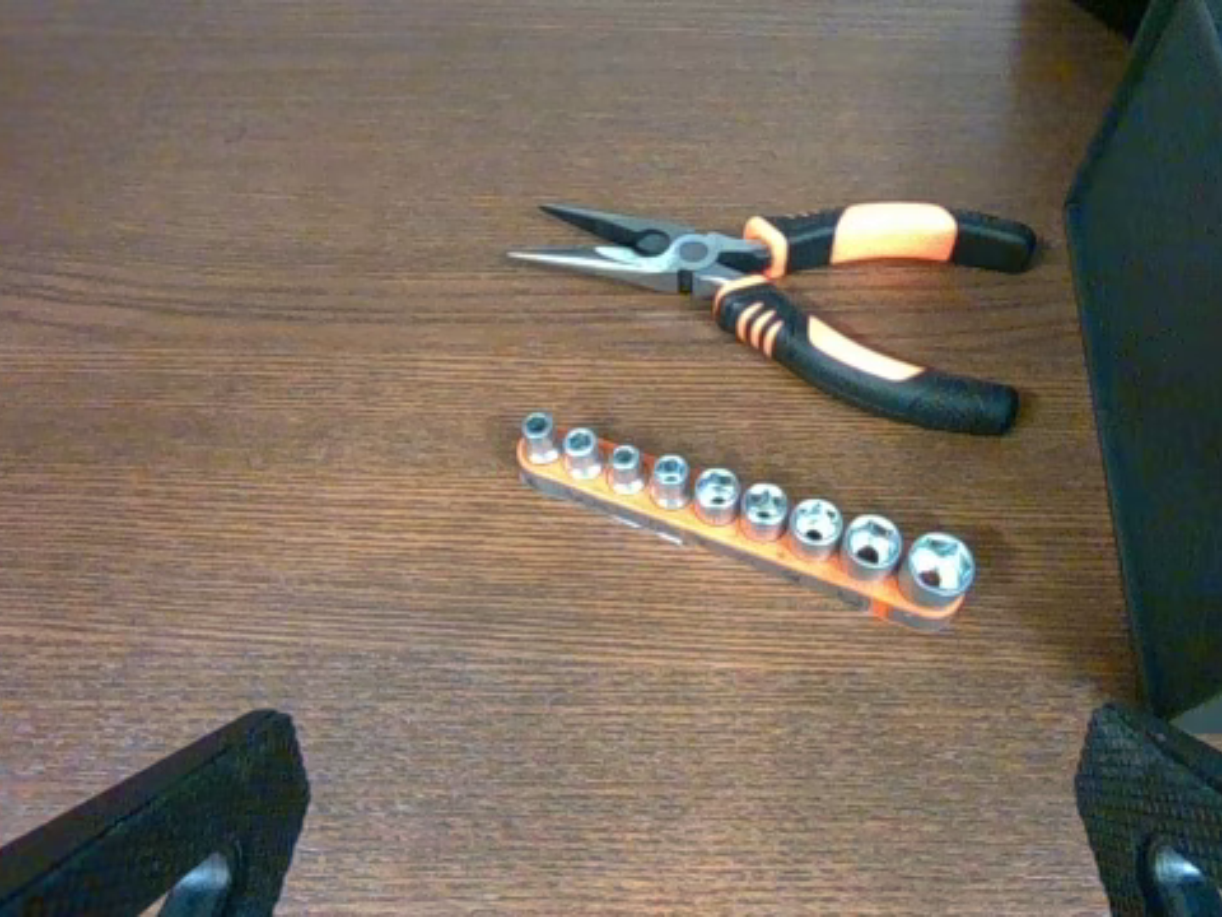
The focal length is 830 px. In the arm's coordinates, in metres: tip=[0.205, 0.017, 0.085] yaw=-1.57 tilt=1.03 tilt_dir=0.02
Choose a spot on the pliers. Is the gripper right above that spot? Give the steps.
Pliers: pixel (675, 258)
Where the gripper would land: (699, 867)
Offset right in the picture ≈ -0.009 m
Offset up in the picture ≈ 0.172 m
Picture right, in the arm's axes = (cos(yaw), sin(yaw)) = (cos(-1.57), sin(-1.57)) = (0.001, -1.000)
Picture up, in the arm's axes = (-sin(yaw), cos(yaw)) = (1.000, 0.001)
Move = offset right · picture right + offset up · picture up = -0.009 · (0.001, -1.000) + 0.172 · (1.000, 0.001) = (0.172, 0.009) m
New position = tip + move = (0.205, 0.017) + (0.172, 0.009) = (0.377, 0.026) m
Length of the move = √(0.172² + 0.009²) = 0.172 m
Lined up (within 0.02 m)? 0.172 ≥ 0.02, so no
